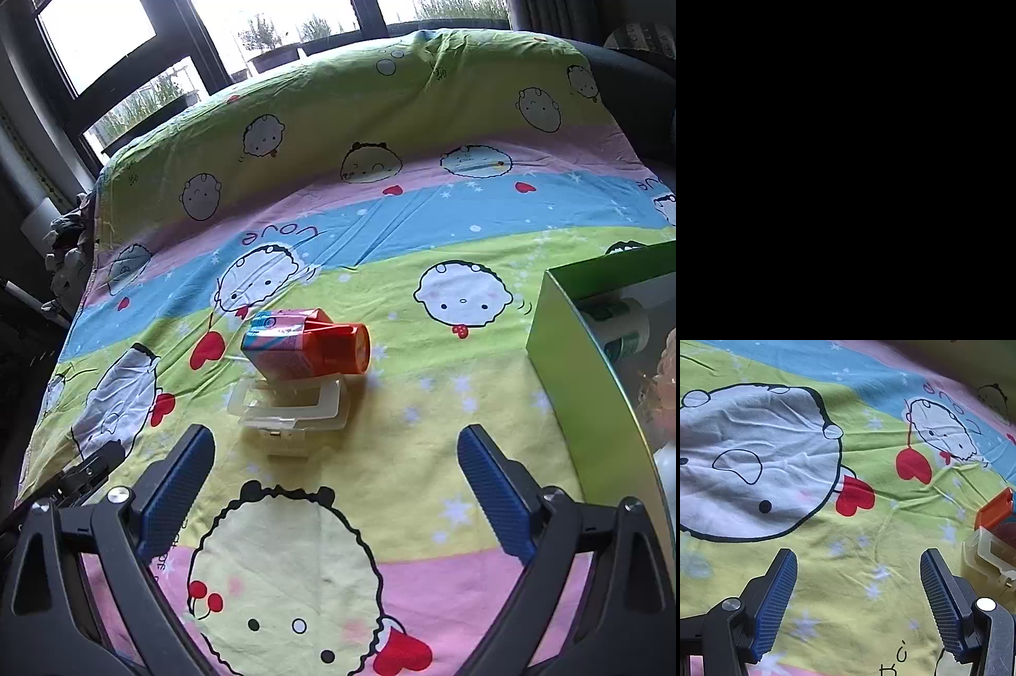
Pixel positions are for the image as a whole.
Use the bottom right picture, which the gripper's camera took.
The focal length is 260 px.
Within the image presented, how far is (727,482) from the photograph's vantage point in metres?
0.160

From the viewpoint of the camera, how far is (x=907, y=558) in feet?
0.614

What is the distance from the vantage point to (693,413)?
0.520ft

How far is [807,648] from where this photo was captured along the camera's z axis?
0.434ft

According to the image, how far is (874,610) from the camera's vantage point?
158 mm

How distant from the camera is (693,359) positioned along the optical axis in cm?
19.3

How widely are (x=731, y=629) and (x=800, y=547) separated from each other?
93mm

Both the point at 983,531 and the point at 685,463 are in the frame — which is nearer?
the point at 685,463

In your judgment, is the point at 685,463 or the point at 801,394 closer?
the point at 685,463

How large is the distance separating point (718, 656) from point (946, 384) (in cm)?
43.6

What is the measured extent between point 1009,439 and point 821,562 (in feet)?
1.314

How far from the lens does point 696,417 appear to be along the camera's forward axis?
0.158 meters

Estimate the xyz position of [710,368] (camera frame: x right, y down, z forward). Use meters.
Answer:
(-0.134, -0.129, 0.198)

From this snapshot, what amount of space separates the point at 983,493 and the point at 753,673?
0.271 metres

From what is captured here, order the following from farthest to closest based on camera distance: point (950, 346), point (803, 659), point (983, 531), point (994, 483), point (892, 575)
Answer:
point (950, 346) > point (994, 483) > point (983, 531) > point (892, 575) > point (803, 659)

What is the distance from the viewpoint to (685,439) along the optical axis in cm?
15.4

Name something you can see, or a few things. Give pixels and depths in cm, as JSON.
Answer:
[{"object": "carton", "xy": [1015, 524], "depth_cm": 19.3}]

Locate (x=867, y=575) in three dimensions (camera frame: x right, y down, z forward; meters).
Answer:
(0.013, 0.045, 0.169)
